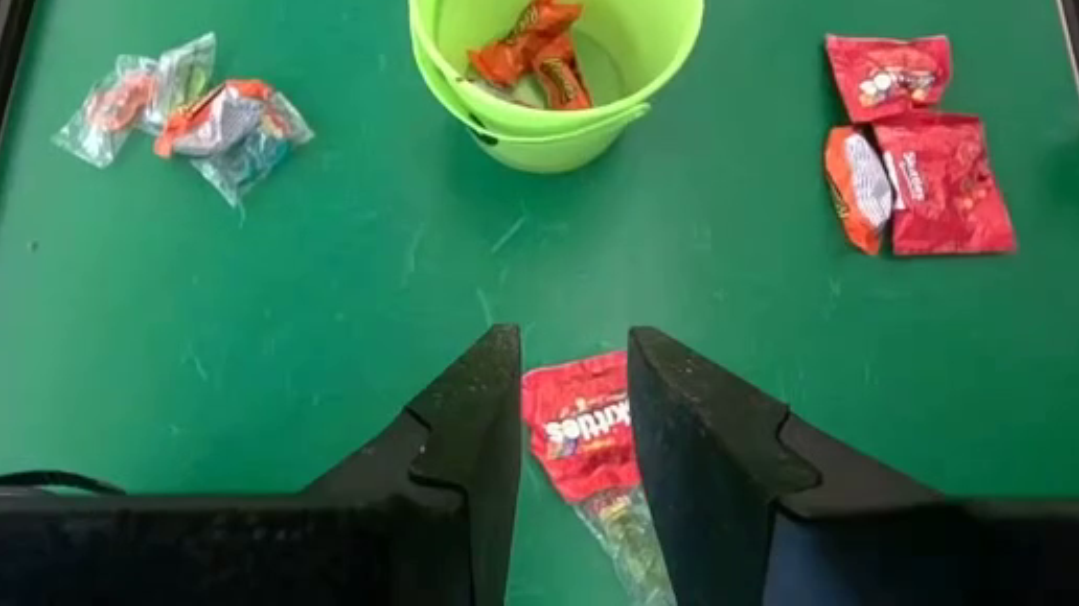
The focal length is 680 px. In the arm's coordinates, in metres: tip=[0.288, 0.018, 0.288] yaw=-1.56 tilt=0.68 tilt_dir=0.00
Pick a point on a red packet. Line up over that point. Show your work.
Red packet: pixel (578, 429)
Where the gripper would land: (532, 438)
Offset right in the picture ≈ 0.025 m
Offset up in the picture ≈ 0.004 m
Picture right, in the arm's axes = (cos(yaw), sin(yaw)) = (cos(-1.56), sin(-1.56)) = (0.011, -1.000)
Picture up, in the arm's axes = (-sin(yaw), cos(yaw)) = (1.000, 0.011)
Move = offset right · picture right + offset up · picture up = 0.025 · (0.011, -1.000) + 0.004 · (1.000, 0.011) = (0.004, -0.025) m
Goal = tip + move = (0.288, 0.018) + (0.004, -0.025) = (0.292, -0.007) m
Length of the move = √(0.004² + (-0.025)²) = 0.025 m
Already lined up (within 0.02 m)? 0.025 ≥ 0.02, so no
